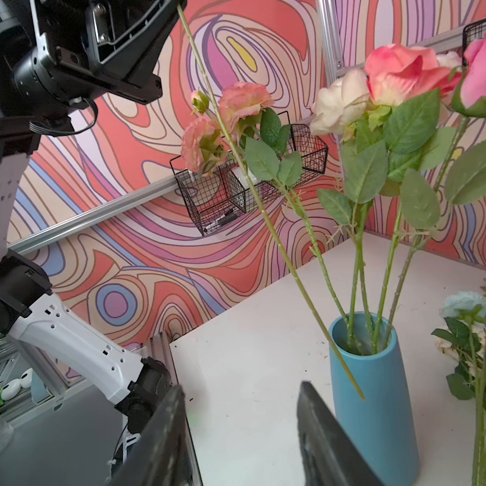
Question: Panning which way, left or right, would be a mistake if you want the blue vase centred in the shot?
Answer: left

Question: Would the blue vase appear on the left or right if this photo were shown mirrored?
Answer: left

